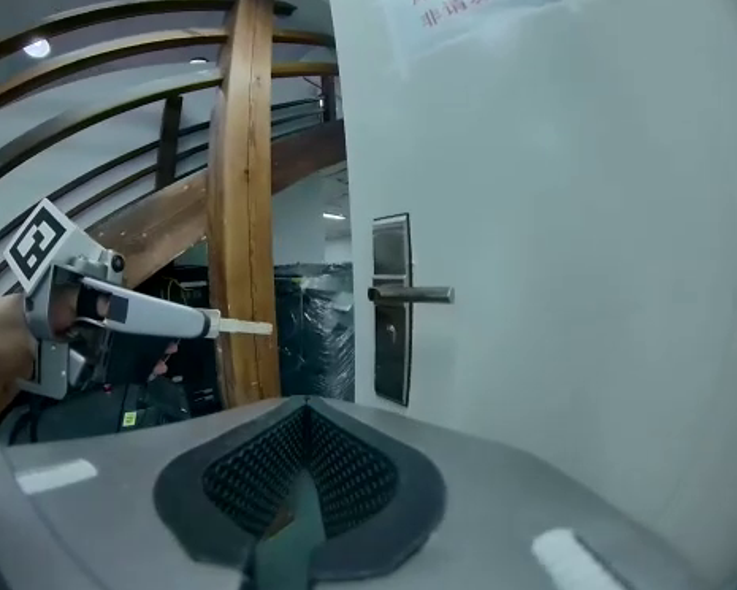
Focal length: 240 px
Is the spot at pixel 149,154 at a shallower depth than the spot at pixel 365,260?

no

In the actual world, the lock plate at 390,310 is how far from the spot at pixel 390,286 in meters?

0.043 m

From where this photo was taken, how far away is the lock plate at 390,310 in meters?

0.435 m

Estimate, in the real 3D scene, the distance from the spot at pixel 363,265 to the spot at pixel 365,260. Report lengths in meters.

0.010 m

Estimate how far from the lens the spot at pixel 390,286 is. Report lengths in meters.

0.424 m

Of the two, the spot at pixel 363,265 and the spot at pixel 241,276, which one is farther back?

the spot at pixel 241,276

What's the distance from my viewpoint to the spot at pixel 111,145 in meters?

0.980 m

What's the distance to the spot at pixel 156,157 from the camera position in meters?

1.308 m

